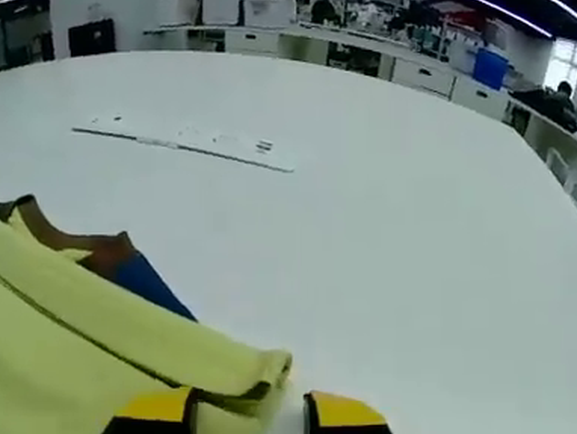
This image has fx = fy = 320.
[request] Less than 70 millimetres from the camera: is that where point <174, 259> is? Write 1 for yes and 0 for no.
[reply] 0
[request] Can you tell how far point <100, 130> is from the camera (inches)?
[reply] About 12.7 inches from the camera.
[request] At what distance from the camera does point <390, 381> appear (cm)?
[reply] Depth: 13.4 centimetres.
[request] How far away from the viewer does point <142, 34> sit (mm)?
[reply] Approximately 2215 millimetres.
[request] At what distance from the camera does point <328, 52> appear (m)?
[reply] 4.230 metres.
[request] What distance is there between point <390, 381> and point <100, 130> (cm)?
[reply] About 37.8 centimetres, straight-line.
